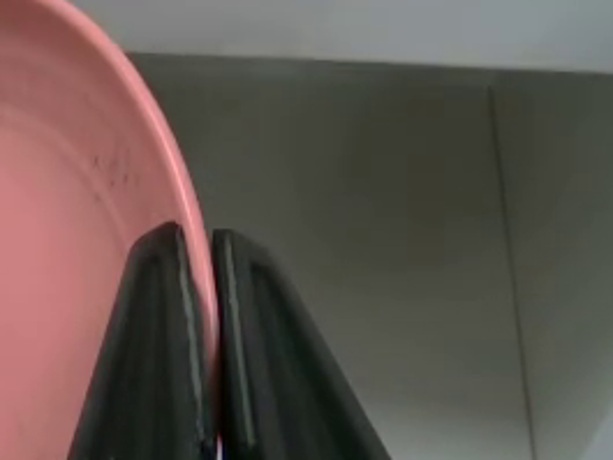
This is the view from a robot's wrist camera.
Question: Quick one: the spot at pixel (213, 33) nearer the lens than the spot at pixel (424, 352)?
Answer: yes

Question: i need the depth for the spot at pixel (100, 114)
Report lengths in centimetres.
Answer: 13.9 centimeters

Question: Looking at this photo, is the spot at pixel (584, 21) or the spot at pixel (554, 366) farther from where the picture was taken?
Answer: the spot at pixel (554, 366)

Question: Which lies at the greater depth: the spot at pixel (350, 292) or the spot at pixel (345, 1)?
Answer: the spot at pixel (350, 292)

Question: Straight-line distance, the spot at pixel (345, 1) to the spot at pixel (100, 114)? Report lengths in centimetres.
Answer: 13.4 centimeters

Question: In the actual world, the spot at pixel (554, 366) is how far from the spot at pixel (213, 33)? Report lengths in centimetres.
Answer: 34.1 centimeters

